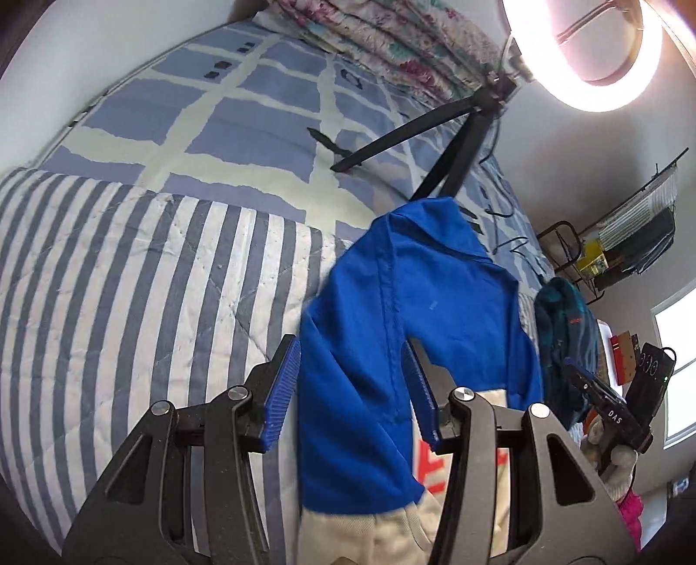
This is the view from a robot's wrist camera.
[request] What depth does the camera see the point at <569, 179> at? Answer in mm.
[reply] About 1368 millimetres
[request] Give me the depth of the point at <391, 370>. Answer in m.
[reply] About 0.156 metres
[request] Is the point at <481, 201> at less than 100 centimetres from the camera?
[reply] Yes
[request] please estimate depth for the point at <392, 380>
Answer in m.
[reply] About 0.154 metres
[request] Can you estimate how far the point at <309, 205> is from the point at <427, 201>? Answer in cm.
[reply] About 10.1 centimetres
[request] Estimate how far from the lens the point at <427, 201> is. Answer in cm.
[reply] About 21.5 centimetres
